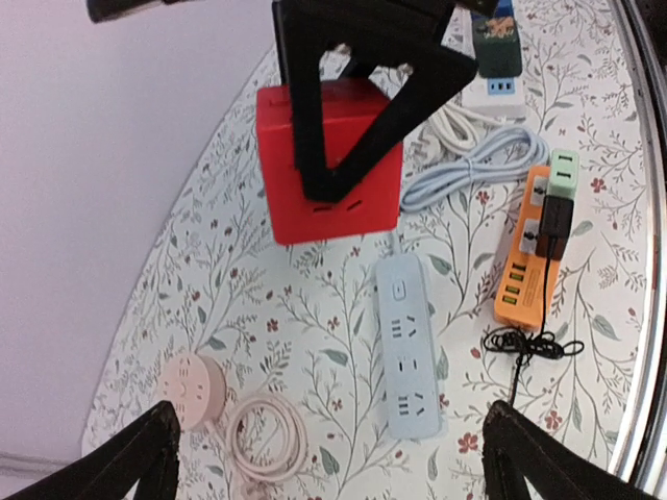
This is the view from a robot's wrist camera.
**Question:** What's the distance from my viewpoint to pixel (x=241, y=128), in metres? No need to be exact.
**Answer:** roughly 0.62 m

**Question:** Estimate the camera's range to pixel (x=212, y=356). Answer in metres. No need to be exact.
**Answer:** roughly 0.43 m

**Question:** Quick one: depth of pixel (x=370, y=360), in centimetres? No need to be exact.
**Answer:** roughly 34 cm

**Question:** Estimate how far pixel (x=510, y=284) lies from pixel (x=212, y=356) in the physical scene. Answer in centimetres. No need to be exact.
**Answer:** roughly 36 cm

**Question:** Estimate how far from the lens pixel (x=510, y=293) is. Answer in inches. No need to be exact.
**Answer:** roughly 11 in

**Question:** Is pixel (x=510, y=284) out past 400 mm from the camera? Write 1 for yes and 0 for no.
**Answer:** 0

